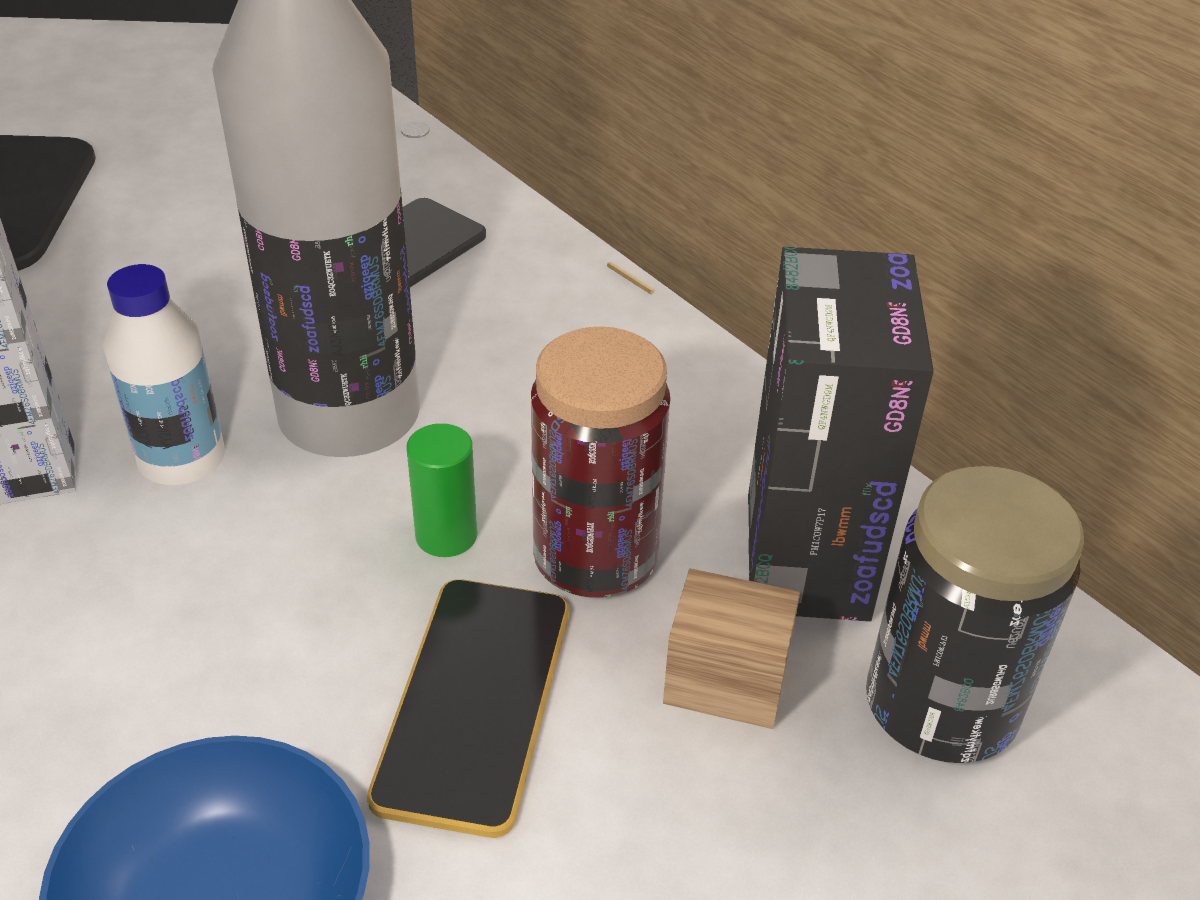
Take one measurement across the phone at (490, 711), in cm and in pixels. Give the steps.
Real span ≈ 7.1 cm
Edges: (404, 689), (540, 724)
Apparent span = √((540 - 404)² + (724 - 689)²) = 140 px
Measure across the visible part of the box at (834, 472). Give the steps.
Real span ≈ 19.6 cm
Edges: (815, 617), (865, 252)
Apparent span = √((865 - 815)² + (617 - 252)²) = 368 px
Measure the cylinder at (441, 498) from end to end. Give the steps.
Real span ≈ 7.6 cm
Edges: (438, 423), (445, 556)
Apparent span = √((445 - 438)² + (556 - 423)²) = 133 px
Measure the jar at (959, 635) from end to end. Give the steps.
Real span ≈ 14.7 cm
Edges: (913, 751), (1023, 474)
Apparent span = √((1023 - 913)² + (751 - 474)²) = 298 px
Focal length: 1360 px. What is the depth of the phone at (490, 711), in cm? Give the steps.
Distance = focal length · real span / apparent span = 1360 · 7.1 / 140 = 69.0 cm
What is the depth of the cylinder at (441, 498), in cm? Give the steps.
Distance = focal length · real span / apparent span = 1360 · 7.6 / 133 = 77.7 cm
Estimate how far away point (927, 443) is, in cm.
123.5
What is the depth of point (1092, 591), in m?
1.149
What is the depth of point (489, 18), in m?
1.515
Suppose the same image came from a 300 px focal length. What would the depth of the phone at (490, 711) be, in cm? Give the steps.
Distance = focal length · real span / apparent span = 300 · 7.1 / 140 = 15.2 cm
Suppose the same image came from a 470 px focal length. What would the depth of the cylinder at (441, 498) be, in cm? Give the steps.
Distance = focal length · real span / apparent span = 470 · 7.6 / 133 = 26.9 cm
